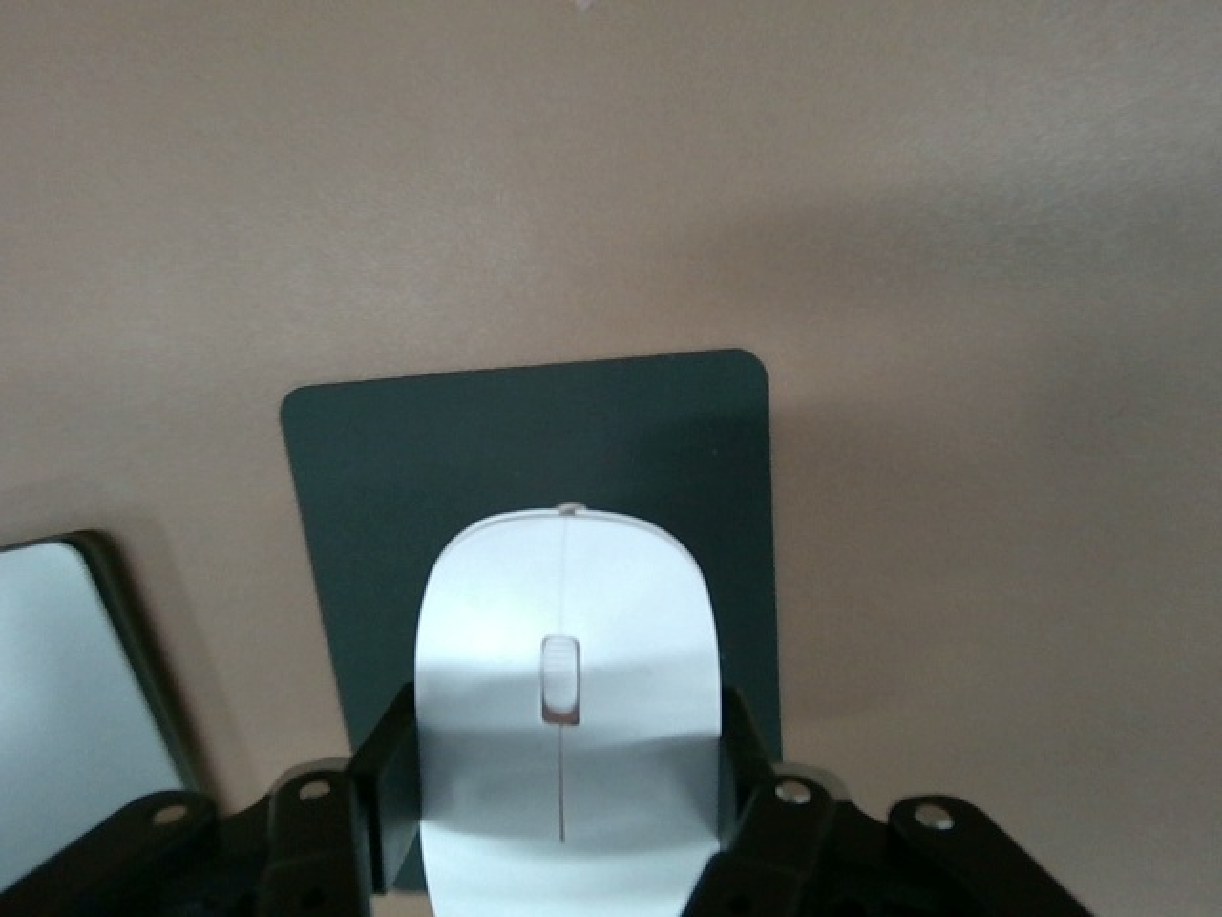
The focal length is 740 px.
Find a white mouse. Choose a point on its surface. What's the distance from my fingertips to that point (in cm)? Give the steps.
Where the fingertips would meet: pixel (570, 746), depth ~ 16.4 cm
White mouse: pixel (569, 677), depth ~ 13.1 cm
Ahead = object depth - fingertip depth = 13.1 - 16.4 = -3.3 cm
Right of the fingertips ~ 0.2 cm
Down from the fingertips ~ -2.5 cm
Total distance = sqrt(ahead**2 + right**2 + down**2) = sqrt((-3.3)**2 + 0.2**2 + (-2.5)**2) = 4.1 cm
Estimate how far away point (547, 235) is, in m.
0.230
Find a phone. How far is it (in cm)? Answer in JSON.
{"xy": [90, 711], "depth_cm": 27.4}
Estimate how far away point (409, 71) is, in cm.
22.1
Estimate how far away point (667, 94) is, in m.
0.218
